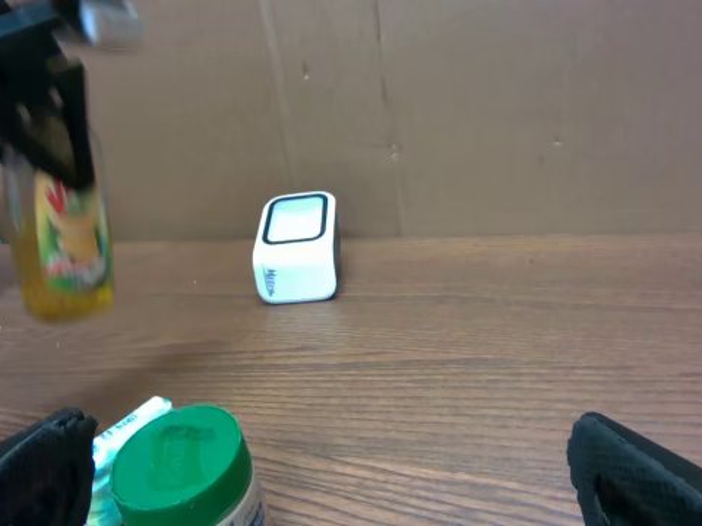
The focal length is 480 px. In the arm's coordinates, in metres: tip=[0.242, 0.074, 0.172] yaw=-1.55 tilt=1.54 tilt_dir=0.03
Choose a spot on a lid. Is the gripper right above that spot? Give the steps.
Lid: at (180, 474)
Spot straight below the gripper: below the image
Offset right in the image: about -0.094 m
Offset up in the image: about 0.086 m
Image right, in the arm's axes = (cos(yaw), sin(yaw)) = (cos(-1.55), sin(-1.55)) = (0.021, -1.000)
Image up, in the arm's axes = (-sin(yaw), cos(yaw)) = (1.000, 0.021)
Move = offset right * image right + offset up * image up = -0.094 * (0.021, -1.000) + 0.086 * (1.000, 0.021) = (0.084, 0.096) m
New position = tip + move = (0.242, 0.074) + (0.084, 0.096) = (0.326, 0.170) m
Distance to move = sqrt(0.084^2 + 0.096^2) = 0.128 m
Lined up (within 0.02 m)? 0.128 >= 0.02, so no
